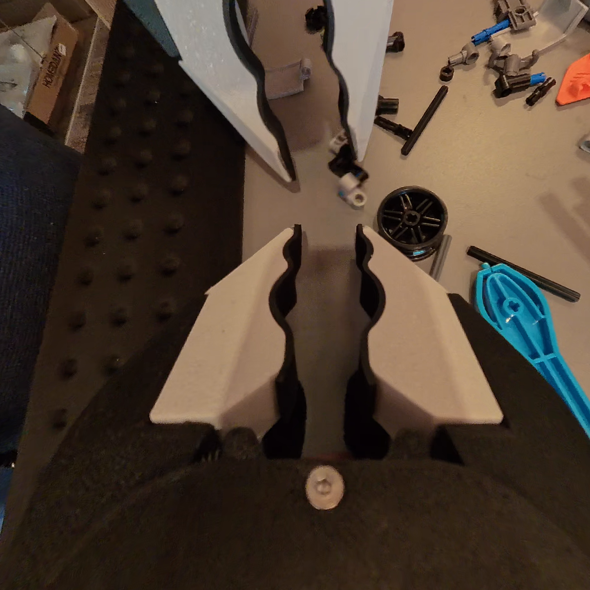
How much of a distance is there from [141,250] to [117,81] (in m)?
0.126

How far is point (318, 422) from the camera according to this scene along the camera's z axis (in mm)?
151

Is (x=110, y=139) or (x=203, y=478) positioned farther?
(x=110, y=139)

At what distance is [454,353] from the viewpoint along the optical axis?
74mm

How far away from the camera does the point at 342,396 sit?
15.0 centimetres

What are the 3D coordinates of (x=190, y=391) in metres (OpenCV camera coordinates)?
(-0.020, 0.019, 0.072)

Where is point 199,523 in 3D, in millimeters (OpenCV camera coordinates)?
(-13, 31, 51)

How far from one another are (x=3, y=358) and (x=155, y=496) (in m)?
0.185

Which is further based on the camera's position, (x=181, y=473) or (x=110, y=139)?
(x=110, y=139)

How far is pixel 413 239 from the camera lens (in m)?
0.139

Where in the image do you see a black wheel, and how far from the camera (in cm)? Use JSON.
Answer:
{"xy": [412, 218], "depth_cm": 13.9}

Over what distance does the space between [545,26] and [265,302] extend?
22.0 centimetres

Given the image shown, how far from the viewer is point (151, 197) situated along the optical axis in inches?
7.02

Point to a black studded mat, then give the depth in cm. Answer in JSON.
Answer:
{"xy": [128, 207], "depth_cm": 18.1}

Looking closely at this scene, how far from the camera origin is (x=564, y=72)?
0.148 m

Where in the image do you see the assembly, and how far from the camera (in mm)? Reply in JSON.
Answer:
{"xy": [346, 175], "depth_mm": 169}

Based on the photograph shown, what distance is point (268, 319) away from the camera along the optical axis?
0.285 feet

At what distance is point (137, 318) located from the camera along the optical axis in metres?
0.164

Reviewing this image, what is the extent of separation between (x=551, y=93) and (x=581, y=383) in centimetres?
14.5
